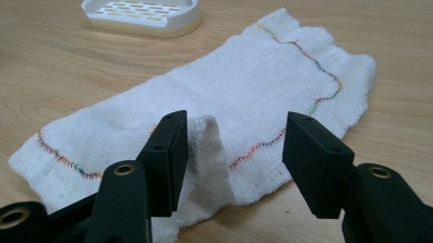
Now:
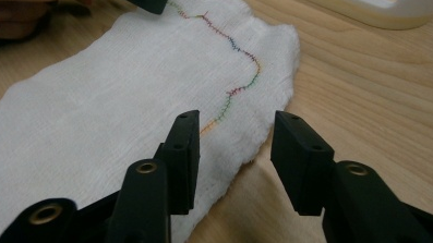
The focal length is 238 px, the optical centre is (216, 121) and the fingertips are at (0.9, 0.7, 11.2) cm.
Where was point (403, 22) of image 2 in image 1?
[180, 31]
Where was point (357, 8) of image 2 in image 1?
[153, 30]
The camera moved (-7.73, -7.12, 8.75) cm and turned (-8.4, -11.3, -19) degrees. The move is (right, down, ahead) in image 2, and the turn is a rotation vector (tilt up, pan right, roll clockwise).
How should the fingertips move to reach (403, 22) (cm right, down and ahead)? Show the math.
In image 1: (180, 31)
Lens distortion: small
Without the rotation = (180, 31) rotated by (8.4, 11.3, 19) degrees = (265, -11)
Disparity in x = 265 - 403 = -138 px
Pixels from centre = 265 - 216 = 49 px
Depth = (focal length * move right - pixels from centre * move ahead) / disparity = (238 * (-7.73) - 49 * 8.75) / (-138) = (-1839.74 - 428.75) / (-138) = -2268.49 / (-138) = 16.4 cm
Right of the camera = (x - centre x) * depth / focal length = (403 - 216) * 16.4 / 238 = 12.9 cm
Down from the camera = (y - centre y) * depth / focal length = (22 - 121) * 16.4 / 238 = -6.8 cm
Offset = (right, down, depth) - fingertips = (12.9, -6.8, 16.4) - (0.9, 0.7, 11.2) = (12.0, -7.5, 5.2) cm
Between the fingers? no
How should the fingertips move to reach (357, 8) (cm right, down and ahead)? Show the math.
In image 1: (153, 30)
Lens distortion: small
Without the rotation = (153, 30) rotated by (8.4, 11.3, 19) degrees = (238, -19)
Disparity in x = 238 - 357 = -119 px
Pixels from centre = 238 - 216 = 22 px
Depth = (focal length * move right - pixels from centre * move ahead) / disparity = (238 * (-7.73) - 22 * 8.75) / (-119) = (-1839.74 - 192.5) / (-119) = -2032.24 / (-119) = 17.1 cm
Right of the camera ~ 10.2 cm
Down from the camera ~ -8.3 cm
Offset = (right, down, depth) - fingertips = (10.2, -8.3, 17.1) - (0.9, 0.7, 11.2) = (9.3, -9.0, 5.9) cm
Between the fingers? no
